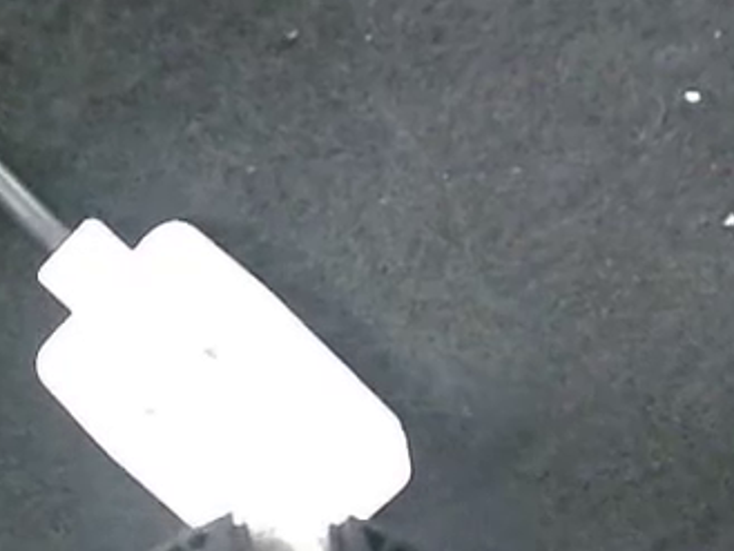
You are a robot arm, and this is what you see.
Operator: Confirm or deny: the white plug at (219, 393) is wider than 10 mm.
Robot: yes
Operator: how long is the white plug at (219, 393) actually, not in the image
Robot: 54 mm
